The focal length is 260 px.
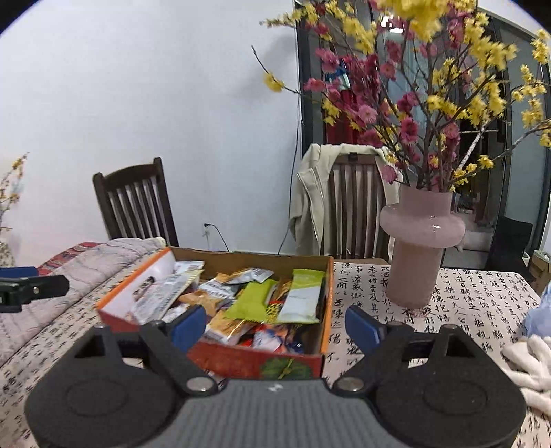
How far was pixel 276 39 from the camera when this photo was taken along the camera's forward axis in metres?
1.384

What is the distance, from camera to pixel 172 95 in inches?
44.72

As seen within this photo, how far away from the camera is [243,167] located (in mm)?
1759

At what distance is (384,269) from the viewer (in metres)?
0.507

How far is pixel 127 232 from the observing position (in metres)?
0.950

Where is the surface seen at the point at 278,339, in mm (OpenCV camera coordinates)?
(2, 109, 297)

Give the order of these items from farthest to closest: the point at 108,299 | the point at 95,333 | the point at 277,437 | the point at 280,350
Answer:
the point at 108,299
the point at 280,350
the point at 95,333
the point at 277,437

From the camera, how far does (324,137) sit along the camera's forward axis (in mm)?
1256

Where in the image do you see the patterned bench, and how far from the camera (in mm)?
(465, 310), 357 mm

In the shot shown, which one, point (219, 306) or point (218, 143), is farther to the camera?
point (218, 143)

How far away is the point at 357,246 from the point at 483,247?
1.930 metres

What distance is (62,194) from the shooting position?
64.0 centimetres

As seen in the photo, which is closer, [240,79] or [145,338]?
[145,338]

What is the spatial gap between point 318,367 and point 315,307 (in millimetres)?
98

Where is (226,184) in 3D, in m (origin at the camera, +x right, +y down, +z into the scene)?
(-0.368, -0.471, 1.815)

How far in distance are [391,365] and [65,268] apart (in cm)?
74.8

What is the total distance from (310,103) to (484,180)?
109.91 inches

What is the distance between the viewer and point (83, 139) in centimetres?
68.5
